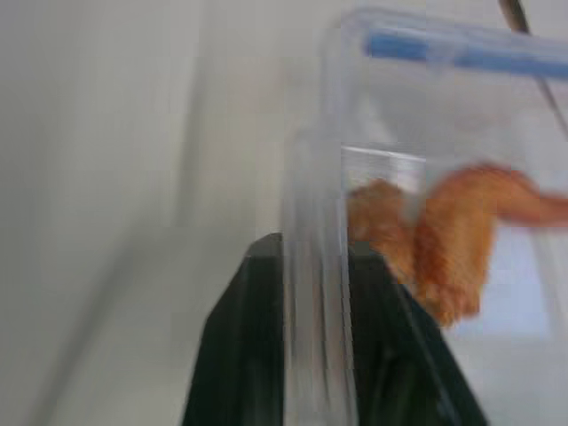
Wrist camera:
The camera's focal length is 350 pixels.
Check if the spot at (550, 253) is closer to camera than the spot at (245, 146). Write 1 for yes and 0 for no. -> 0
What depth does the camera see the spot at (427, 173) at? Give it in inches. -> 6.1 inches
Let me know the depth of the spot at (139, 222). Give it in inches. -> 4.9 inches
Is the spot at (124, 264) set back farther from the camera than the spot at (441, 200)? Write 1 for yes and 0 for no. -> 0
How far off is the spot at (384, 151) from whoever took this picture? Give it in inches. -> 6.1 inches
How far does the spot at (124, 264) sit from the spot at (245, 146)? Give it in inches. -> 2.6 inches
